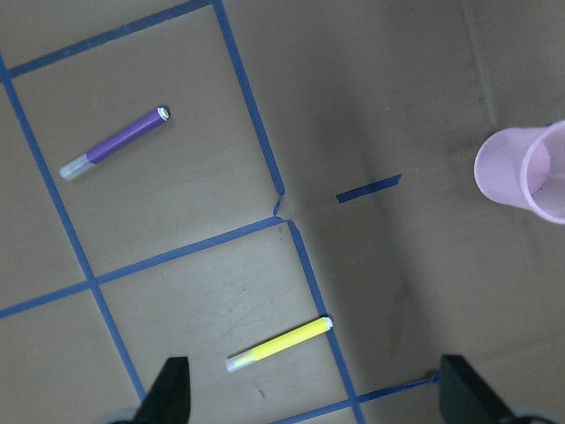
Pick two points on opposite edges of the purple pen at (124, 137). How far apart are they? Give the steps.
Physical size ≈ 14.0 cm
Edges: (62, 176), (168, 110)
Size in pixels = √((168 - 62)² + (176 - 110)²) = 125 px
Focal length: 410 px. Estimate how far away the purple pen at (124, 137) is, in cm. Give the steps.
Depth = focal length × physical size / size in pixels = 410 × 14.0 / 125 = 45.9 cm
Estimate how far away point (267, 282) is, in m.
0.469
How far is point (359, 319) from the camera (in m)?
0.474
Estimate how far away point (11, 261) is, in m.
0.469
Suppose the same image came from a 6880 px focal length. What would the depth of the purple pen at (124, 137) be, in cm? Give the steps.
Depth = focal length × physical size / size in pixels = 6880 × 14.0 / 125 = 770.6 cm
